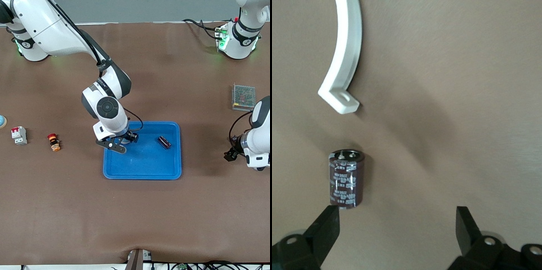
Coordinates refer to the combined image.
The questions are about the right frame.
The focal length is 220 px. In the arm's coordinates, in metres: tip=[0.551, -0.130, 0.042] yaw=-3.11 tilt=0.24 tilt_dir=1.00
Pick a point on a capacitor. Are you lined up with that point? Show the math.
Capacitor: at (346, 179)
Going straight down, the gripper lands at: (407, 188)
Error right in the picture ~ -0.048 m
Error up in the picture ~ 0.020 m
Picture right, in the arm's axes = (cos(yaw), sin(yaw)) = (cos(-3.11), sin(-3.11)) = (-1.000, -0.032)
Picture up, in the arm's axes = (-sin(yaw), cos(yaw)) = (0.032, -1.000)
Move = error right * picture right + error up * picture up = -0.048 * (-1.000, -0.032) + 0.020 * (0.032, -1.000) = (0.049, -0.018) m
Goal = tip + move = (0.551, -0.130) + (0.049, -0.018) = (0.600, -0.148) m
Length of the move = sqrt(0.049**2 + (-0.018)**2) = 0.052 m
Lined up (within 0.02 m)? 0.052 >= 0.02, so no
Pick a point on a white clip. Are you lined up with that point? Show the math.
White clip: at (347, 50)
Going straight down, the gripper lands at: (407, 188)
Error right in the picture ~ -0.037 m
Error up in the picture ~ 0.122 m
Picture right, in the arm's axes = (cos(yaw), sin(yaw)) = (cos(-3.11), sin(-3.11)) = (-1.000, -0.032)
Picture up, in the arm's axes = (-sin(yaw), cos(yaw)) = (0.032, -1.000)
Move = error right * picture right + error up * picture up = -0.037 * (-1.000, -0.032) + 0.122 * (0.032, -1.000) = (0.041, -0.121) m
Goal = tip + move = (0.551, -0.130) + (0.041, -0.121) = (0.592, -0.251) m
Length of the move = sqrt(0.041**2 + (-0.121)**2) = 0.128 m
Lined up (within 0.02 m)? 0.128 >= 0.02, so no
